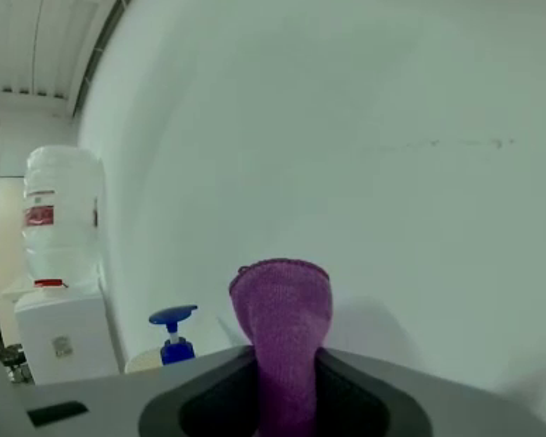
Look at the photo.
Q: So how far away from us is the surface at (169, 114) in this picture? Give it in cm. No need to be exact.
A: around 27 centimeters
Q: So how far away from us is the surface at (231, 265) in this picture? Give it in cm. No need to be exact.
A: around 18 centimeters
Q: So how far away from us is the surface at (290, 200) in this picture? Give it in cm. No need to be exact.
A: around 14 centimeters
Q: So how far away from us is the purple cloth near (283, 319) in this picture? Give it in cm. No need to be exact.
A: around 9 centimeters
